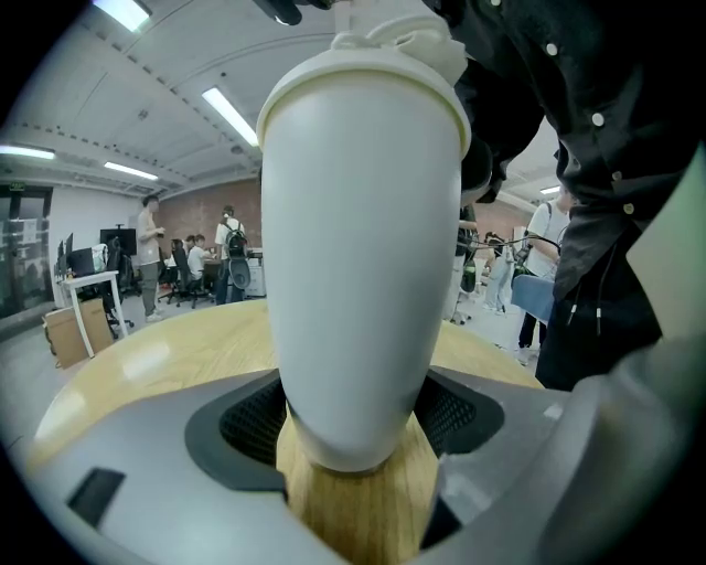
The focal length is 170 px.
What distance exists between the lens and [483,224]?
3.365 metres

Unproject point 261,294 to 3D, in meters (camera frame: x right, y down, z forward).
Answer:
(-1.743, 0.189, 2.987)

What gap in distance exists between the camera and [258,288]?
2.970 meters

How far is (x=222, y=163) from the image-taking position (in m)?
2.687

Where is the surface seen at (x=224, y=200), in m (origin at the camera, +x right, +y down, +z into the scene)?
(-2.968, -1.955, 3.072)

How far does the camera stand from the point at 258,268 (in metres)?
2.924

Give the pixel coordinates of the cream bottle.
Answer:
(359,243)

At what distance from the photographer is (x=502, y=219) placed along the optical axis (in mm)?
3346

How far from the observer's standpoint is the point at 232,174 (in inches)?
116.35

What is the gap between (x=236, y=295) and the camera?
2462 mm

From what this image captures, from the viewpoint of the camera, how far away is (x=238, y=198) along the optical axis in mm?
3103
